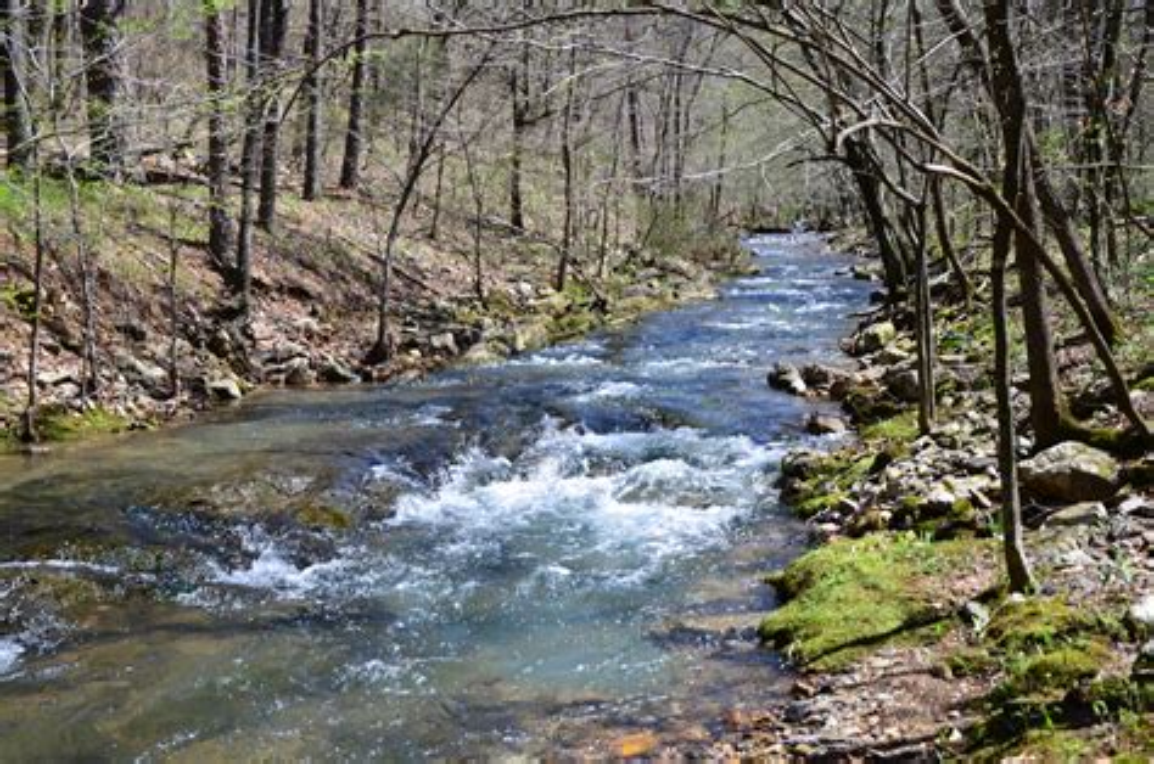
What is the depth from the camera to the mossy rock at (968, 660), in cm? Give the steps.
Edges: (945, 663), (998, 661)
Physical span across the view ≈ 28.5 cm
Apparent span = sqrt((998 - 945)^2 + (663 - 661)^2) = 53 px
Focal length ≈ 1050 px
Distance from the camera = focal length * physical span / apparent span = 1050 * 28.5 / 53 = 564.6 cm
